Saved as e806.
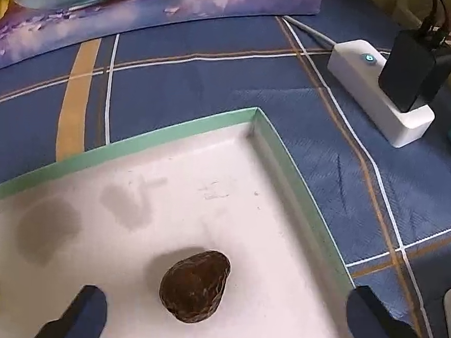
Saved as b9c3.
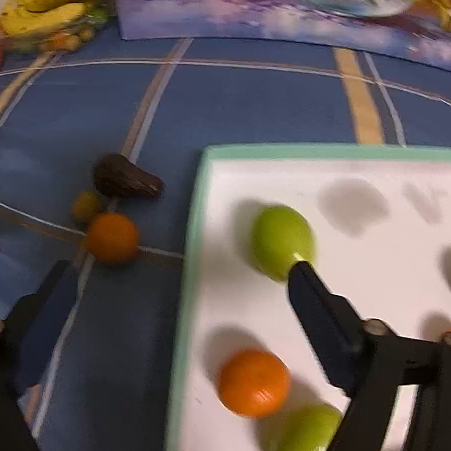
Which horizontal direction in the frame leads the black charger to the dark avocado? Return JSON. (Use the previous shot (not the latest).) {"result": "left"}
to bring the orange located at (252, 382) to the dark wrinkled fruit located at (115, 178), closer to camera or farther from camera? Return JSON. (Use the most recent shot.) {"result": "farther"}
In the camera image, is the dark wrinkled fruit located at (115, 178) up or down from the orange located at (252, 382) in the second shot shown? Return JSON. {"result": "up"}
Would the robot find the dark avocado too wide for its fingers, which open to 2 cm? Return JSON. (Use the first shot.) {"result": true}
